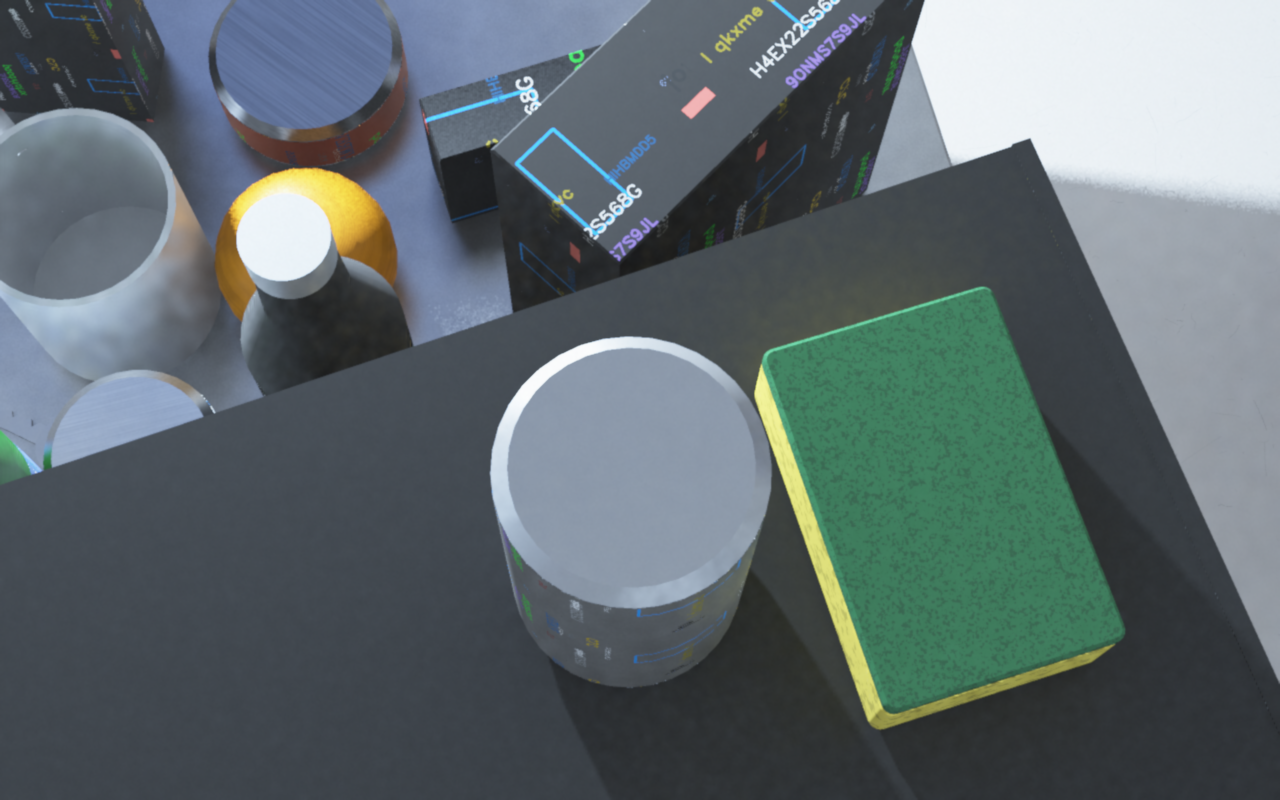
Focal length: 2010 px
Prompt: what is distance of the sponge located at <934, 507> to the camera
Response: ~55.6 cm

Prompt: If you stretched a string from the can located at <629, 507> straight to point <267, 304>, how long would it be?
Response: ~24.6 cm

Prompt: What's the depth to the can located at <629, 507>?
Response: ~46.6 cm

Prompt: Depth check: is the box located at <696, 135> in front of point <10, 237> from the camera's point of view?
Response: yes

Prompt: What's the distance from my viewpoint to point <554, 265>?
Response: ~72.4 cm

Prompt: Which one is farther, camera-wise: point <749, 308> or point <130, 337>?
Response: point <130, 337>

